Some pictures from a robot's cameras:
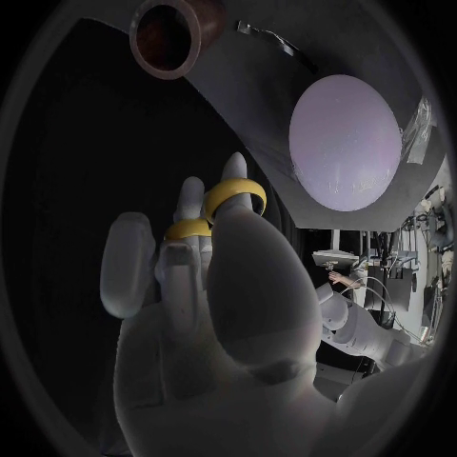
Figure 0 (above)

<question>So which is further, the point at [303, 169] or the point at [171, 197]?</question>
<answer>the point at [171, 197]</answer>
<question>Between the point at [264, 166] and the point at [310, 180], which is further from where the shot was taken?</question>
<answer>the point at [264, 166]</answer>
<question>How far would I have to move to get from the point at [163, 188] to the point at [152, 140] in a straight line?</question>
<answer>16.6 cm</answer>
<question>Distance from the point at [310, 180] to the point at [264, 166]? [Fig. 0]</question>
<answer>22.5 cm</answer>
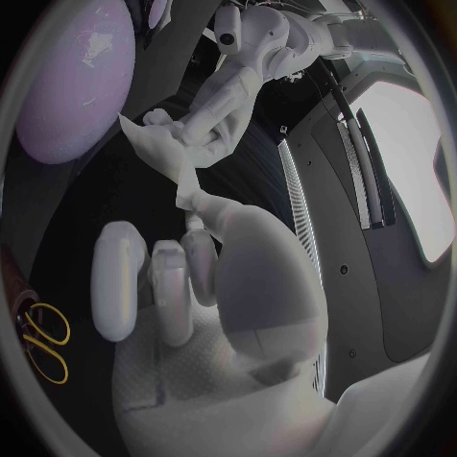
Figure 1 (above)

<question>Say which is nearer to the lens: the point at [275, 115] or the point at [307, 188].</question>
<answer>the point at [307, 188]</answer>
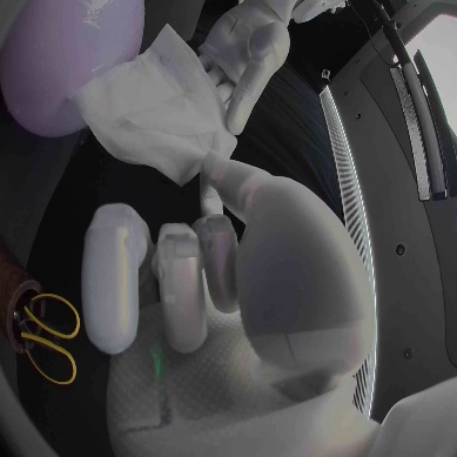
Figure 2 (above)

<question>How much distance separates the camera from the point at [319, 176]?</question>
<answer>129.3 cm</answer>
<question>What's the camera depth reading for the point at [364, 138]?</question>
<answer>119.9 cm</answer>
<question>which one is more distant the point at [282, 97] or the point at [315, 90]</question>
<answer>the point at [315, 90]</answer>
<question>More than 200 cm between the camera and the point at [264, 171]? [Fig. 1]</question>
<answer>no</answer>
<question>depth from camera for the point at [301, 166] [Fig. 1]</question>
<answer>184.9 cm</answer>
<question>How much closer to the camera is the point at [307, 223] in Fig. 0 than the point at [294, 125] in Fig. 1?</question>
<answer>164.4 cm</answer>
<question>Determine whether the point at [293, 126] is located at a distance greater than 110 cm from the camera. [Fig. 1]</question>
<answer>yes</answer>
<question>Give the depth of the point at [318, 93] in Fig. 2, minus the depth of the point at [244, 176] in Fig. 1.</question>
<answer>84.7 cm</answer>
